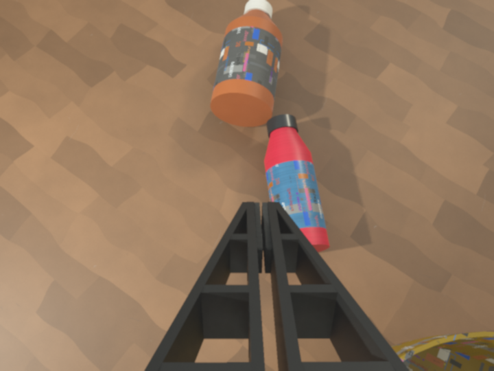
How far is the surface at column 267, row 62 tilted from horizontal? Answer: 39°.
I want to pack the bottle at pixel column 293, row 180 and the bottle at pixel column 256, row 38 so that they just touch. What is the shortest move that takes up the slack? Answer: 0.4 centimetres.
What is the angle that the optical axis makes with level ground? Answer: 69°.
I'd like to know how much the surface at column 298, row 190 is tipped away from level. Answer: 0°.
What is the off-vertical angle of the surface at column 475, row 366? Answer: 90°.
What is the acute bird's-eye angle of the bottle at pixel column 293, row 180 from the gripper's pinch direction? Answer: 83°.
